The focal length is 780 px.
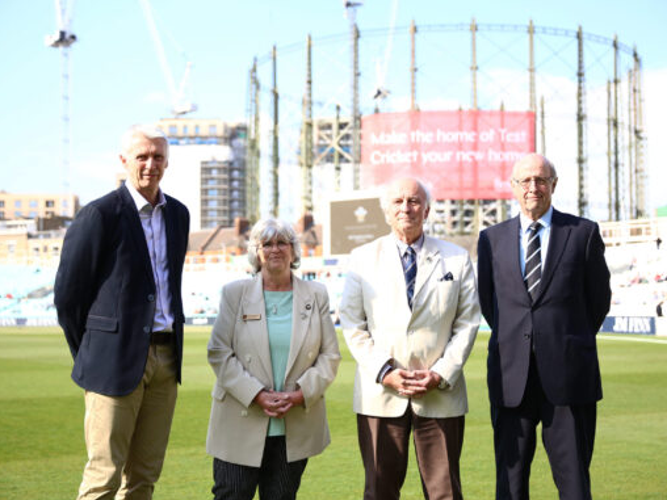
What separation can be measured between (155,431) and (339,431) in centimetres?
440

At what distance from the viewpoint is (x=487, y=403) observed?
9.94m

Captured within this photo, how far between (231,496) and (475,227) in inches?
1537

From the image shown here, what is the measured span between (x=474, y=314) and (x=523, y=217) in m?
0.59

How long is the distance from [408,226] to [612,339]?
18809 millimetres

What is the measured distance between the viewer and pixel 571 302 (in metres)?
3.97

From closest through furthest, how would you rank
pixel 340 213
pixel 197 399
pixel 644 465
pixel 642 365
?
1. pixel 644 465
2. pixel 197 399
3. pixel 642 365
4. pixel 340 213

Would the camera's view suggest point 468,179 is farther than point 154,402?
Yes

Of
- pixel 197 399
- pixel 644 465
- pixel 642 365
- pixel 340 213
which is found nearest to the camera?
pixel 644 465

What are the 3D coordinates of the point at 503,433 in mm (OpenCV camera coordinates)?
(881, 952, 4022)

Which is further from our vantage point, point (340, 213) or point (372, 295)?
point (340, 213)

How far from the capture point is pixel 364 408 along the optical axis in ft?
13.0

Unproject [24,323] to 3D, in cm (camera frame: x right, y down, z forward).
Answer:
(-1455, 346, 3667)

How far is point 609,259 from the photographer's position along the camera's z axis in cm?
3375

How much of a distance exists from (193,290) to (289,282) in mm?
39417

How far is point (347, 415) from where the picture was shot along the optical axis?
30.0 ft

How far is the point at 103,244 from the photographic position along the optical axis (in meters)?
3.70

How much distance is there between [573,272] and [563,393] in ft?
2.02

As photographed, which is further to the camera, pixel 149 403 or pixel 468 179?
pixel 468 179

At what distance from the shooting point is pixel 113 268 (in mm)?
3730

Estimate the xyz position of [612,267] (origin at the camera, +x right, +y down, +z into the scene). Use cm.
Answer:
(1200, 73, 3338)

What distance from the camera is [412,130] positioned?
38298mm

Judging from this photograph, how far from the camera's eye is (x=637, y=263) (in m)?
32.6
